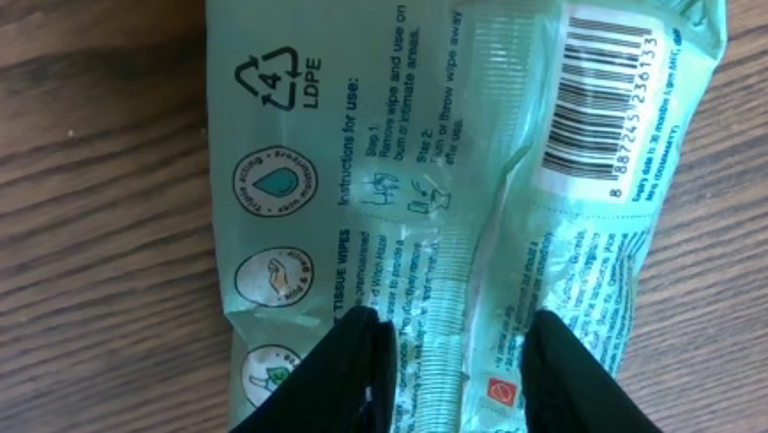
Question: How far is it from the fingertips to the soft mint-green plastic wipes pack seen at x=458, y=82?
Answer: 4.3 cm.

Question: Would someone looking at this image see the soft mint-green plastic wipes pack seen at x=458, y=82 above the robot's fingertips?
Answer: Yes.

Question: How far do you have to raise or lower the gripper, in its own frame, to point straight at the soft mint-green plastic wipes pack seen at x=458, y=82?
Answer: Up by 4.3 cm.

